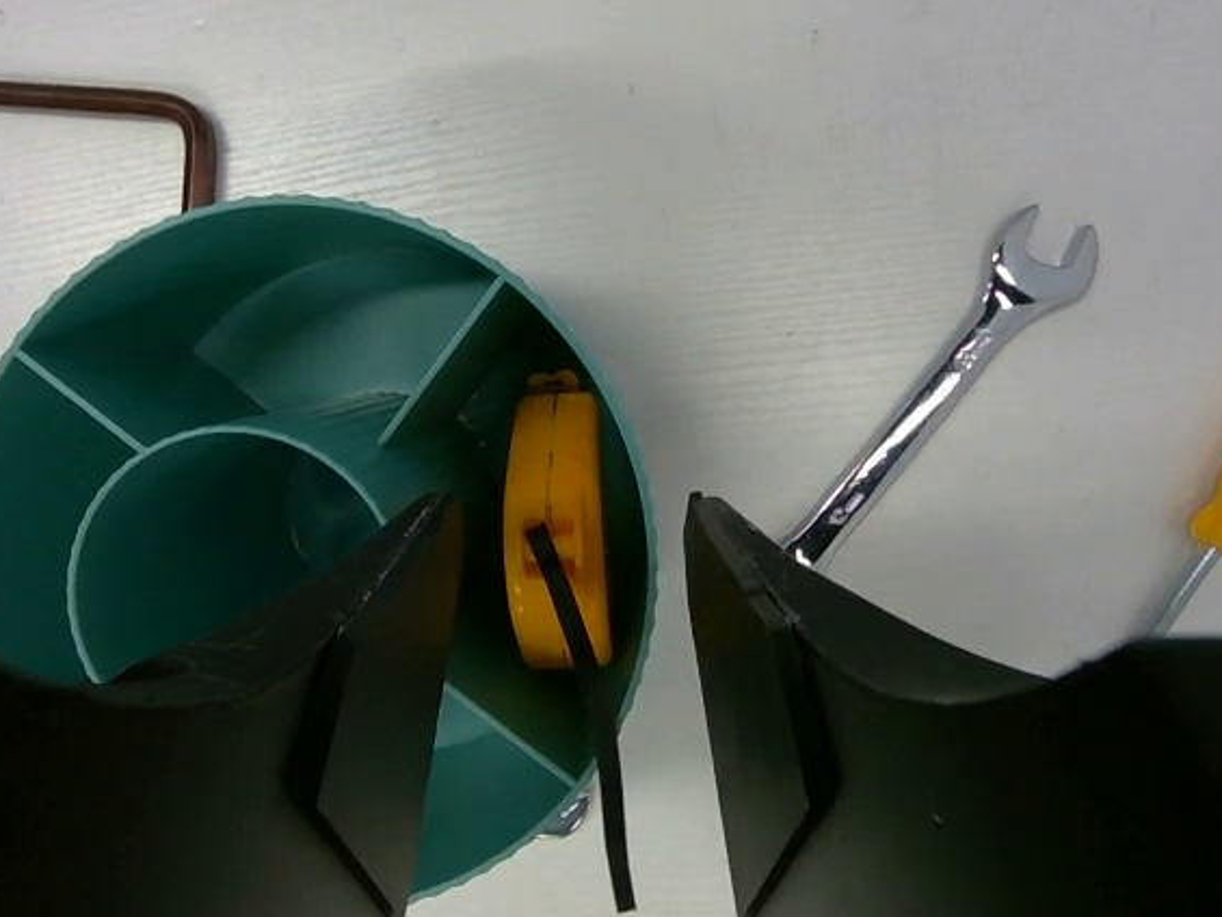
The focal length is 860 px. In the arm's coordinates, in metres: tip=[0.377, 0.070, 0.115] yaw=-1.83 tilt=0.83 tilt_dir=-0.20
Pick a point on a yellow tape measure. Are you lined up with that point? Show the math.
Yellow tape measure: pixel (554, 457)
Spot straight below the gripper: (578, 494)
Offset right in the picture ≈ -0.005 m
Offset up in the picture ≈ 0.007 m
Picture right, in the arm's axes = (cos(yaw), sin(yaw)) = (cos(-1.83), sin(-1.83)) = (-0.256, -0.967)
Picture up, in the arm's axes = (-sin(yaw), cos(yaw)) = (0.967, -0.256)
Move = offset right * picture right + offset up * picture up = -0.005 * (-0.256, -0.967) + 0.007 * (0.967, -0.256) = (0.008, 0.003) m
New position = tip + move = (0.377, 0.070) + (0.008, 0.003) = (0.385, 0.073) m
Length of the move = sqrt(0.008^2 + 0.003^2) = 0.009 m
Lined up (within 0.02 m)? 0.009 < 0.02, so yes
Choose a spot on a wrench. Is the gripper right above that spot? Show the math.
Wrench: pixel (1024, 288)
Spot straight below the gripper: (578, 494)
Offset right in the picture ≈ 0.124 m
Offset up in the picture ≈ 0.048 m
Picture right, in the arm's axes = (cos(yaw), sin(yaw)) = (cos(-1.83), sin(-1.83)) = (-0.256, -0.967)
Picture up, in the arm's axes = (-sin(yaw), cos(yaw)) = (0.967, -0.256)
Move = offset right * picture right + offset up * picture up = 0.124 * (-0.256, -0.967) + 0.048 * (0.967, -0.256) = (0.015, -0.132) m
New position = tip + move = (0.377, 0.070) + (0.015, -0.132) = (0.392, -0.062) m
Length of the move = sqrt(0.015^2 + (-0.132)^2) = 0.133 m
Lined up (within 0.02 m)? 0.133 >= 0.02, so no
